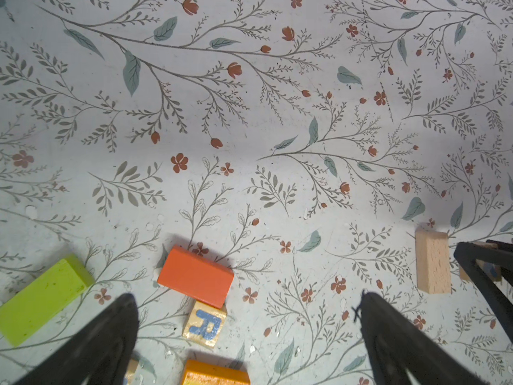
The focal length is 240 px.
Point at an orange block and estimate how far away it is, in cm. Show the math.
Pixel: (190, 274)
Edges: (164, 263), (228, 290)
Size in the image = sqrt((228 - 164)^2 + (290 - 263)^2) = 69 px
True size ≈ 6.0 cm
Depth = focal length * true size / size in the image = 240 * 6.0 / 69 = 20.9 cm
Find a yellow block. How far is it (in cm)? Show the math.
Pixel: (205, 371)
Edges: (184, 372), (246, 372)
Size in the image = 246 - 184 = 62 px
True size ≈ 5.6 cm
Depth = focal length * true size / size in the image = 240 * 5.6 / 62 = 21.7 cm
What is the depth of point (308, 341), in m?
0.233
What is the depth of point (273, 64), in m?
0.255
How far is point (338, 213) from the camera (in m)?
0.253
